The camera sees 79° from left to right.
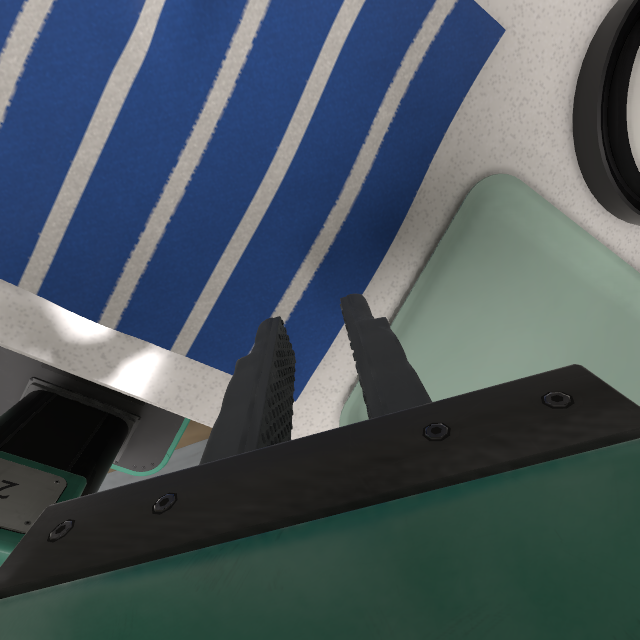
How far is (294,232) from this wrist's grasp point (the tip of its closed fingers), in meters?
0.098

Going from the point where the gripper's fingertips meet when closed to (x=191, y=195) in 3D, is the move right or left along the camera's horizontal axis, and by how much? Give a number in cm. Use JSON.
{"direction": "left", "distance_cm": 7.9}

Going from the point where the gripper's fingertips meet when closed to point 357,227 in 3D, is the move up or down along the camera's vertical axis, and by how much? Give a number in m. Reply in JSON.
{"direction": "up", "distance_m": 0.069}

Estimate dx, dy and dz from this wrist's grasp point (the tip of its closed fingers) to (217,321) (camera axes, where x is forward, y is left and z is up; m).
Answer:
(0.077, 0.069, 0.003)

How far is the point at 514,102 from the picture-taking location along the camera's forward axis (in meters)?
0.270

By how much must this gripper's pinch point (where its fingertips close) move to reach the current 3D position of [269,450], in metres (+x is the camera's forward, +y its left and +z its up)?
(-0.111, 0.008, -0.021)

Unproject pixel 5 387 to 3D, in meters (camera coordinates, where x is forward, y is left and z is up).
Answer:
(0.855, 0.700, -0.150)

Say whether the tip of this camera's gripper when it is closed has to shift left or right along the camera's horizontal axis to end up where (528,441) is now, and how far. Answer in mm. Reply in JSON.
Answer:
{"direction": "right", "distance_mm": 33}

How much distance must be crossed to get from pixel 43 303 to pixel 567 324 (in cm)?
38.7

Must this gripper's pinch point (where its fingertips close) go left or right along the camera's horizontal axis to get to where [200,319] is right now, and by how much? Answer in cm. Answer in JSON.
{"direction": "left", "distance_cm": 7.9}

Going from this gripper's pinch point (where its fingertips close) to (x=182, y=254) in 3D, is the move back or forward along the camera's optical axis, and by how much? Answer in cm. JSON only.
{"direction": "forward", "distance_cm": 6.2}

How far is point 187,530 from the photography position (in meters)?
0.062

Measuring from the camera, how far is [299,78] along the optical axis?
238mm

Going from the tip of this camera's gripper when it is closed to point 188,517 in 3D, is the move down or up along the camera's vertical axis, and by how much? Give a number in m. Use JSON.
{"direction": "down", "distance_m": 0.029}

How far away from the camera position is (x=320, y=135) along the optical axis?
0.248 metres

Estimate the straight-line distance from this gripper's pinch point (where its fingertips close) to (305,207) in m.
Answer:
0.107

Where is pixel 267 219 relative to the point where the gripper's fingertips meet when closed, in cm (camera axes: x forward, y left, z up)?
(6.8, 3.3, 7.1)

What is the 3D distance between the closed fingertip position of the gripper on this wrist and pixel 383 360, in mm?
74

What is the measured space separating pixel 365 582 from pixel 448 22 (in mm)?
311

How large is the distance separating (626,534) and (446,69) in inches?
11.38
